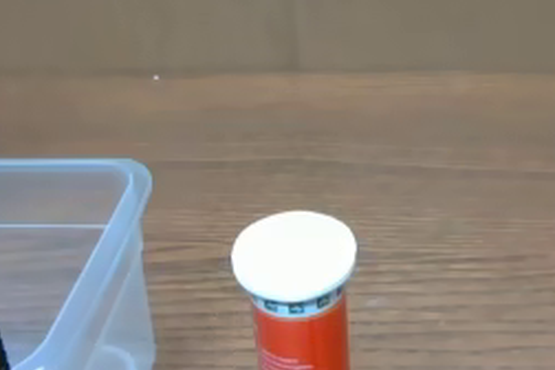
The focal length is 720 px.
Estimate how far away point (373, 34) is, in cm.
62.1
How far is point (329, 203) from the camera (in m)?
0.457
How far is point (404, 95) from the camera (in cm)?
59.1
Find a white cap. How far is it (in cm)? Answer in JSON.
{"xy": [294, 249], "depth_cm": 19.8}
